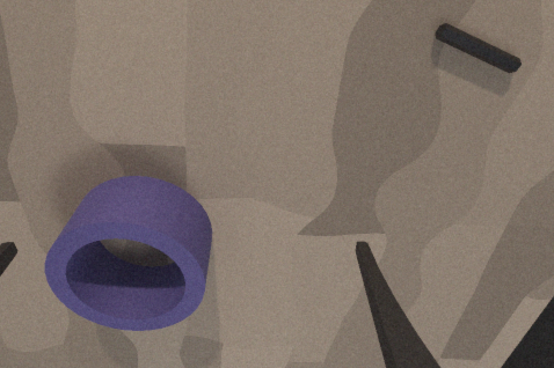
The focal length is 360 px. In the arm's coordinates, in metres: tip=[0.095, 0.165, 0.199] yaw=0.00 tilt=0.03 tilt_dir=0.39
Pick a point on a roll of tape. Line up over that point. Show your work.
Roll of tape: at (119, 280)
Spot straight below the gripper: (218, 97)
Offset right in the image: about -0.083 m
Offset up in the image: about -0.139 m
Image right, in the arm's axes = (cos(yaw), sin(yaw)) = (cos(0.00), sin(0.00)) = (1.000, 0.000)
Image up, in the arm's axes = (-sin(yaw), cos(yaw)) = (0.000, 1.000)
Move = offset right * image right + offset up * image up = -0.083 * (1.000, 0.000) + (-0.139) * (0.000, 1.000) = (-0.083, -0.139) m
Goal = tip + move = (0.095, 0.165) + (-0.083, -0.139) = (0.012, 0.026) m
Length of the move = sqrt((-0.083)^2 + (-0.139)^2) = 0.162 m
Lined up before moving (within 0.02 m)? 0.162 >= 0.02, so no
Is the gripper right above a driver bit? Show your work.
Driver bit: at (478, 48)
Spot straight below the gripper: (218, 97)
Offset right in the image: about 0.147 m
Offset up in the image: about 0.029 m
Image right, in the arm's axes = (cos(yaw), sin(yaw)) = (cos(0.00), sin(0.00)) = (1.000, 0.000)
Image up, in the arm's axes = (-sin(yaw), cos(yaw)) = (0.000, 1.000)
Move = offset right * image right + offset up * image up = 0.147 * (1.000, 0.000) + 0.029 * (0.000, 1.000) = (0.147, 0.029) m
Goal = tip + move = (0.095, 0.165) + (0.147, 0.029) = (0.242, 0.194) m
Length of the move = sqrt(0.147^2 + 0.029^2) = 0.150 m
Lined up (within 0.02 m)? 0.150 >= 0.02, so no
